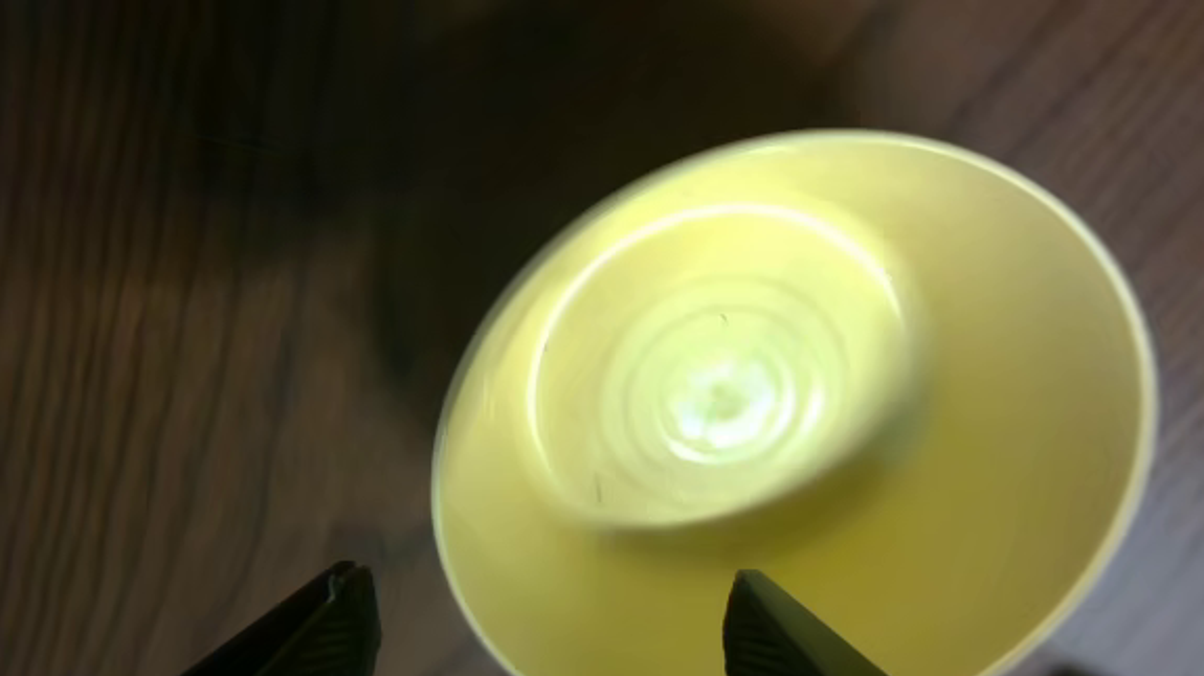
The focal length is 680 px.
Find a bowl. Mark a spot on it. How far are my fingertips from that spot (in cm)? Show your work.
Where the fingertips would meet: at (541, 623), depth ≈ 9.5 cm
Bowl: at (932, 511), depth ≈ 14.4 cm
Ahead = object depth - fingertip depth = 14.4 - 9.5 = 4.9 cm
Right of the fingertips ≈ 8.3 cm
Down from the fingertips ≈ -0.6 cm
Total distance = sqrt(ahead^2 + right^2 + down^2) = sqrt(4.9^2 + 8.3^2 + (-0.6)^2) = 9.7 cm
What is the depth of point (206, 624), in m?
0.177
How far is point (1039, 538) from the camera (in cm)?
12.7
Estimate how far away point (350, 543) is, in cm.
16.9
